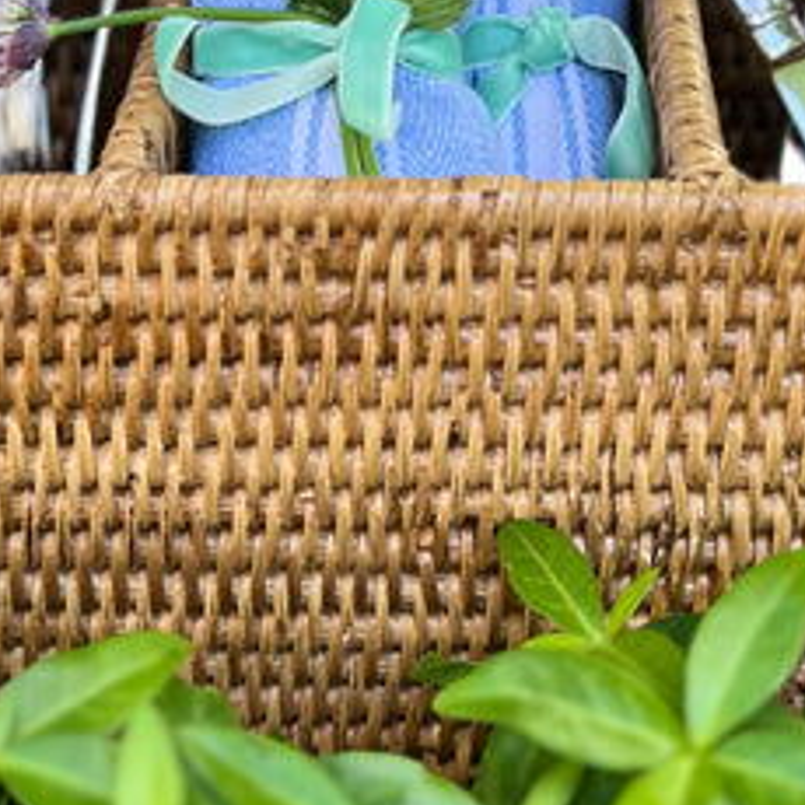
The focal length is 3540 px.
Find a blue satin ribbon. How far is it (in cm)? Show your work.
Pixel: (379, 57)
Edge pixels: (155, 57), (642, 75)
Apparent span = √((642 − 155)² + (75 − 57)²) = 487 px
Actual span ≈ 7.2 cm
Distance from the camera = focal length × actual span / apparent span = 3540 × 7.2 / 487 = 52.3 cm
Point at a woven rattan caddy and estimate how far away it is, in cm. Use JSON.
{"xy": [498, 313], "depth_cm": 48.3}
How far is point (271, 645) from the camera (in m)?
0.501
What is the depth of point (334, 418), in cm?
48.9
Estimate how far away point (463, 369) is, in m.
0.487
